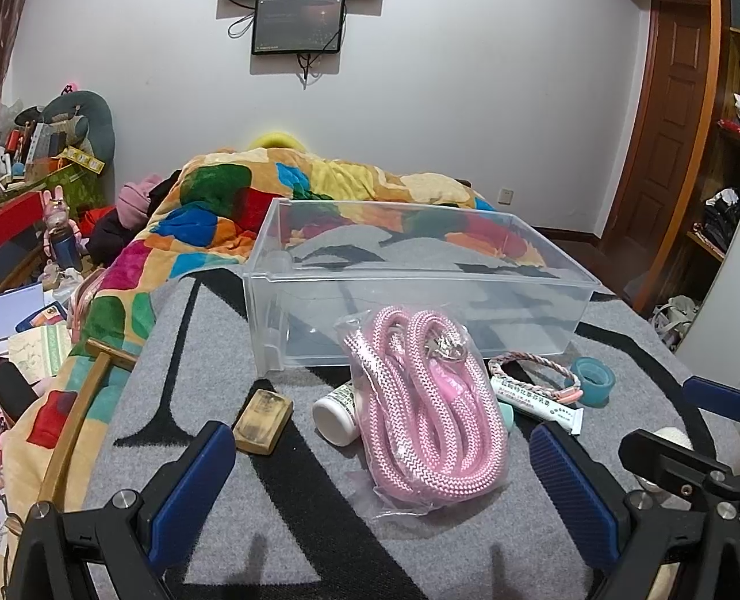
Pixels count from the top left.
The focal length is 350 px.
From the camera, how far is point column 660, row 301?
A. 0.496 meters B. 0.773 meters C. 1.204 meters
C

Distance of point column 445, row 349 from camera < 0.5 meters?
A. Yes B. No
A

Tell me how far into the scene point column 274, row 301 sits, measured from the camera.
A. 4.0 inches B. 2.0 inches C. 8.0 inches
C

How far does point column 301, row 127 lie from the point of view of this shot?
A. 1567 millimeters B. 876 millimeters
A

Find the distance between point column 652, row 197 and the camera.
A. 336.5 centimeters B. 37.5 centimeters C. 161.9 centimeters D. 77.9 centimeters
C

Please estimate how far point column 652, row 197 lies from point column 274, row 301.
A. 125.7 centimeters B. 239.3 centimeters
B

